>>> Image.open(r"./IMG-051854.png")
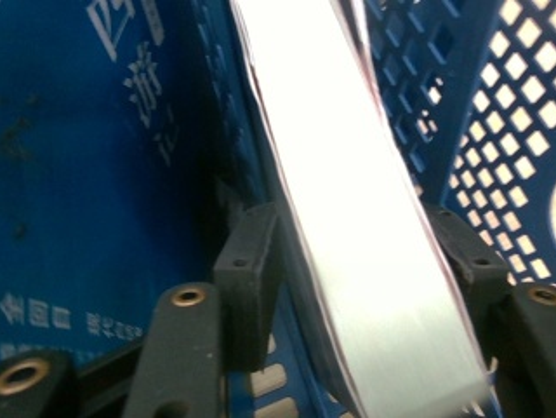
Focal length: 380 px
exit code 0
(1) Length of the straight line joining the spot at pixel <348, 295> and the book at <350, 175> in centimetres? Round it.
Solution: 3
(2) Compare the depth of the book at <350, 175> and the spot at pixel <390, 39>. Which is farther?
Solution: spot at pixel <390, 39>
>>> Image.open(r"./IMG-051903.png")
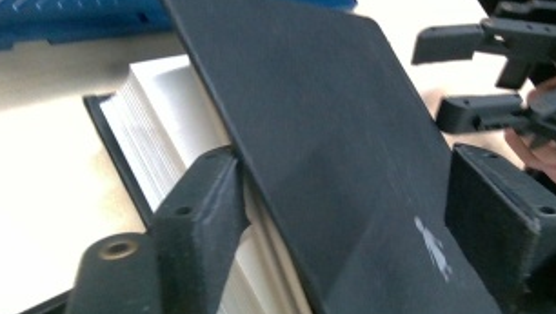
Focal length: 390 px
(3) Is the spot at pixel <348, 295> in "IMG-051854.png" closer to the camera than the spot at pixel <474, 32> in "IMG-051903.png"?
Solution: yes
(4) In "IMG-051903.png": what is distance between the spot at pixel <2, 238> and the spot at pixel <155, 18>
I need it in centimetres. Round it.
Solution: 10
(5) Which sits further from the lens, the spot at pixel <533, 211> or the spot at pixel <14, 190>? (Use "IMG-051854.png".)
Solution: spot at pixel <533, 211>
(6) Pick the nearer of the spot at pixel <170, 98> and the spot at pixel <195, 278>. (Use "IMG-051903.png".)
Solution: spot at pixel <195, 278>
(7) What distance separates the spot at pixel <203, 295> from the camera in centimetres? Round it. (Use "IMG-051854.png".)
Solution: 7
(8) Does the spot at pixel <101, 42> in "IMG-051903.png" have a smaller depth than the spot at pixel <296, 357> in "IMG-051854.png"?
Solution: yes
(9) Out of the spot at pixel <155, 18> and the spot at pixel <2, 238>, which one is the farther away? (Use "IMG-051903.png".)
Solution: spot at pixel <155, 18>
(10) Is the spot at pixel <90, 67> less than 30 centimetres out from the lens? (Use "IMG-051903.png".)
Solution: yes
